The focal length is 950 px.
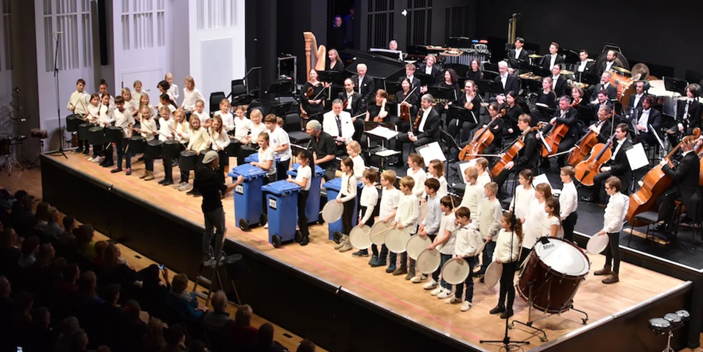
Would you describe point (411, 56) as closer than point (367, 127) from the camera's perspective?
No

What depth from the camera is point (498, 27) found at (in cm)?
2300

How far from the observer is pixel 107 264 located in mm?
9133

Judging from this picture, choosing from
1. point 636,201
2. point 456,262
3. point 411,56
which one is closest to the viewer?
point 456,262

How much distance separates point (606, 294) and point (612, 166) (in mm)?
2853

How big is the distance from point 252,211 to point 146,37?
21.3 ft

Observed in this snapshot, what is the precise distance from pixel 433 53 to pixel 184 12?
5269 mm

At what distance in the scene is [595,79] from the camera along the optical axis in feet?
52.6

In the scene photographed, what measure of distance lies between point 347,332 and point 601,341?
2.55 metres

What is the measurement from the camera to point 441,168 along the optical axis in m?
10.4

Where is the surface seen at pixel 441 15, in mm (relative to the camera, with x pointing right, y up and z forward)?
(2133, 3802, 22547)

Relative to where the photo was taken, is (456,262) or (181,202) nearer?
(456,262)

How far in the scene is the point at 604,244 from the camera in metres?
10.0

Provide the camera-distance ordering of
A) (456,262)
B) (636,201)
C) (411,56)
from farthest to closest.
(411,56) > (636,201) > (456,262)

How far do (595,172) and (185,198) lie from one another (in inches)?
217

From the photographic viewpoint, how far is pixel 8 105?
15828 millimetres

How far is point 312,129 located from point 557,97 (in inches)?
211

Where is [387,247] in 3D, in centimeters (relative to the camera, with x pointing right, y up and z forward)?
(39, -78, 1033)

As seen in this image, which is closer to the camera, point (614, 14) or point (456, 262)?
point (456, 262)

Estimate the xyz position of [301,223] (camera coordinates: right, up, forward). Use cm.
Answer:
(-60, -56, 1125)

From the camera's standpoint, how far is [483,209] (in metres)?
10.0

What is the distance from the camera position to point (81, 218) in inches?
544

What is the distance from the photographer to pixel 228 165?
14.3 meters
